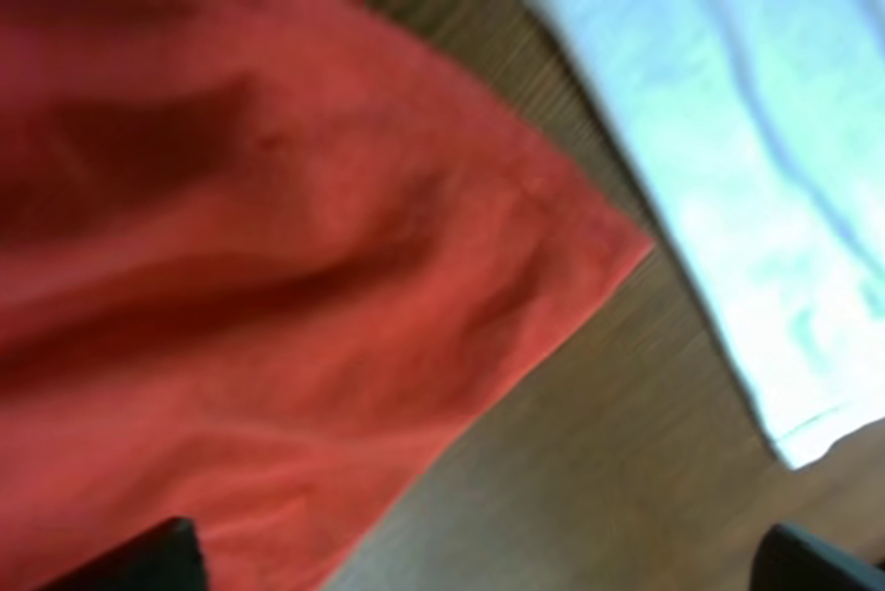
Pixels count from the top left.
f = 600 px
Suppose a camera move to centre the white garment @ (843,130) is too large. Which side of centre will the white garment @ (843,130) end up on, left or right?
left
To get the whole T-shirt @ (250,251) more centred, should the arm rotate the camera a bit right?
no
